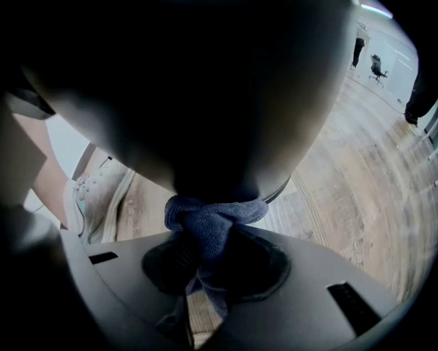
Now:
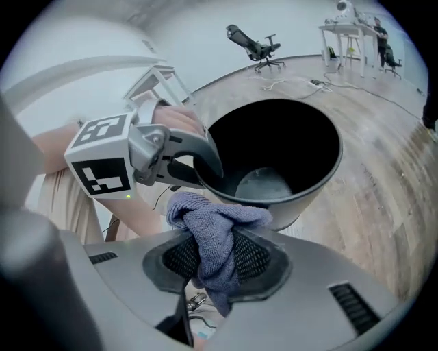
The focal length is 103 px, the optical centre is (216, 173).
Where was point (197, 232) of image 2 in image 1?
on the gripper
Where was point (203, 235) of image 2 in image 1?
moved
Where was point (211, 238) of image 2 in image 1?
moved
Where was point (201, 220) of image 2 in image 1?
moved
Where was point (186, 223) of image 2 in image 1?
on the gripper
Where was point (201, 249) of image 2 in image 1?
on the gripper
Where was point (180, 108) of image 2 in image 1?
out of view
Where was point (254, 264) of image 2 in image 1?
on the gripper
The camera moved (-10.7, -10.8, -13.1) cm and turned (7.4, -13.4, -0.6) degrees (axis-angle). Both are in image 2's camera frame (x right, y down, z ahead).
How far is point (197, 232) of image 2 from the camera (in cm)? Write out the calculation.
In image 1: it moves with the camera, so can't triangulate
Depth by eye: about 7.6 cm
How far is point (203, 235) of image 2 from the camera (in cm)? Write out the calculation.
In image 1: it moved, so can't triangulate
Depth by eye: about 7.6 cm
